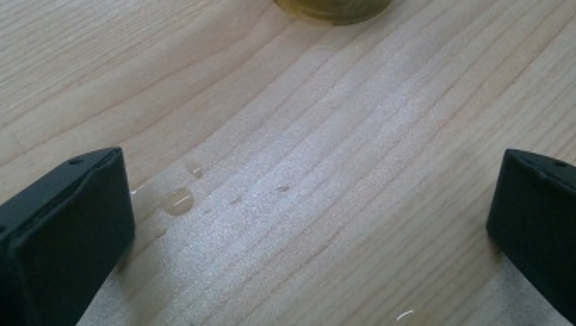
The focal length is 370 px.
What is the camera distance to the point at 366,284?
0.091m

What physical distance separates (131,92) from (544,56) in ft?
0.431

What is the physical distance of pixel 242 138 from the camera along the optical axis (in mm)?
106

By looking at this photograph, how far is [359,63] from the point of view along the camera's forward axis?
0.384ft

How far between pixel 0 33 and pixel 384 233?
0.445 ft

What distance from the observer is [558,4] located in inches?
5.07

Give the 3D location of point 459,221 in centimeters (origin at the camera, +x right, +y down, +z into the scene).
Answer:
(4.5, 1.6, 9.7)

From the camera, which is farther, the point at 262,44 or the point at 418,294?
the point at 262,44

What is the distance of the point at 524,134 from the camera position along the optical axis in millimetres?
108

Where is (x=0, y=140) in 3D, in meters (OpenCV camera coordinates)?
(-0.082, -0.007, 0.105)

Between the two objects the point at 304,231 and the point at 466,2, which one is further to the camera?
the point at 466,2

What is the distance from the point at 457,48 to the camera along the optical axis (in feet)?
0.394

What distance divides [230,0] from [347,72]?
0.159 ft

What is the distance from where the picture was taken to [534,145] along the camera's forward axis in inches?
4.20

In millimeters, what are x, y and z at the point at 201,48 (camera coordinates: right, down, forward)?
(-28, -37, 119)

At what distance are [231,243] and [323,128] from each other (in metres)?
0.042

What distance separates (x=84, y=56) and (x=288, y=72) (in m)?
0.065

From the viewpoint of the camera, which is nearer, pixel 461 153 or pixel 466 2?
pixel 461 153

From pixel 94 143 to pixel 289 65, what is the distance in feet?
0.204

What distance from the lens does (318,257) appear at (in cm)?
9.3

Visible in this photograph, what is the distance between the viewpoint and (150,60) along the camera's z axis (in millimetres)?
116
